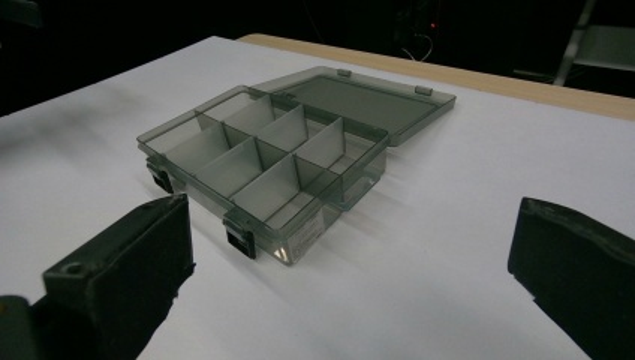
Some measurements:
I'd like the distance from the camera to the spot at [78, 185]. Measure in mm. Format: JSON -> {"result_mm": 335}
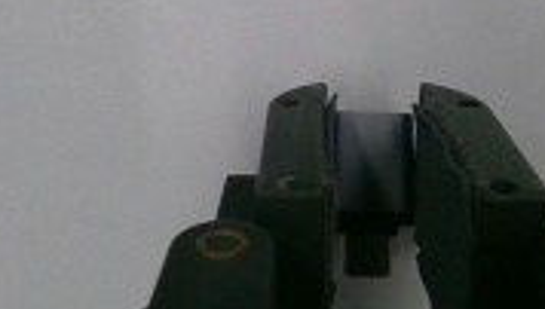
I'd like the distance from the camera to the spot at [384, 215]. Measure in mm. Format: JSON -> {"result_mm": 88}
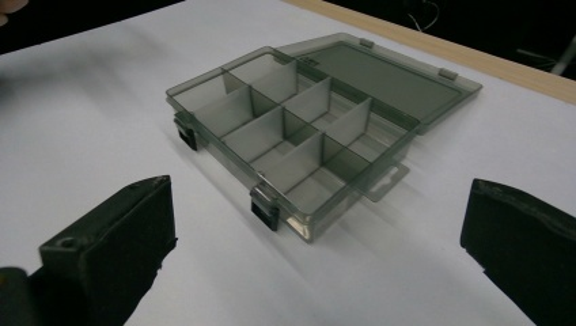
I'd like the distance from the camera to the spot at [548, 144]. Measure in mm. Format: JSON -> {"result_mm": 266}
